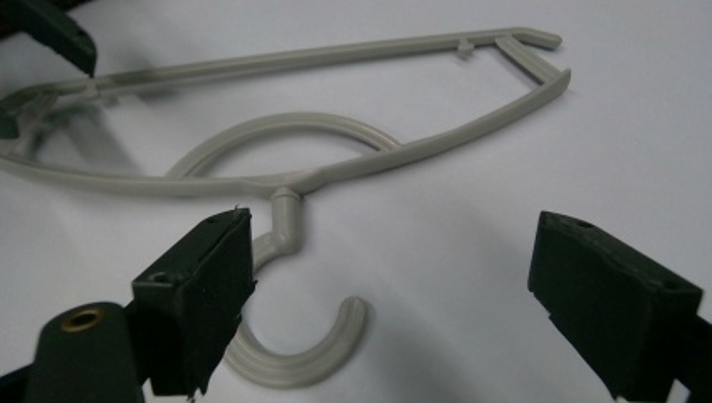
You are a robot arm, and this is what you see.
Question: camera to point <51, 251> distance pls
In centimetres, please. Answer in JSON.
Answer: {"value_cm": 18.1}

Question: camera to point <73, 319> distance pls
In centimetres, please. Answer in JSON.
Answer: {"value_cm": 6.1}

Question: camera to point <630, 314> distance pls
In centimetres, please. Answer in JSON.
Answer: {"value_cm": 6.6}

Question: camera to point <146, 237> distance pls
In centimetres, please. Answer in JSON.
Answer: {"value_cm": 18.1}

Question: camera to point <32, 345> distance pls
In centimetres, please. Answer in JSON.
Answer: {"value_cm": 15.6}

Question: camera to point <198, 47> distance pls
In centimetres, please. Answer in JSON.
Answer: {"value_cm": 26.2}

